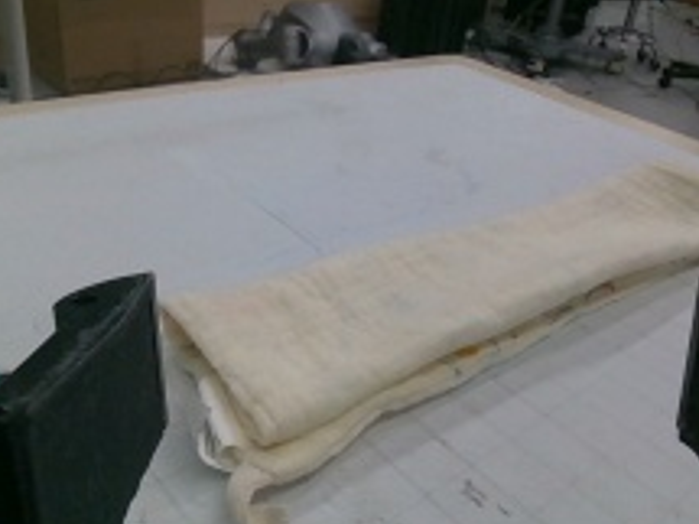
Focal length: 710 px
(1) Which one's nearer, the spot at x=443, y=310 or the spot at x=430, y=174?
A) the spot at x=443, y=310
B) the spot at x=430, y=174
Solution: A
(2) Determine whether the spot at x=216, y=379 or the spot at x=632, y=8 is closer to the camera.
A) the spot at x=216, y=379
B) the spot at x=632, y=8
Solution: A
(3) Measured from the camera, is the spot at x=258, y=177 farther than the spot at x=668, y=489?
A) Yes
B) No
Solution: A
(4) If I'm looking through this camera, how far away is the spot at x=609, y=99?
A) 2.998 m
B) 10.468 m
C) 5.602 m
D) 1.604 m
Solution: A
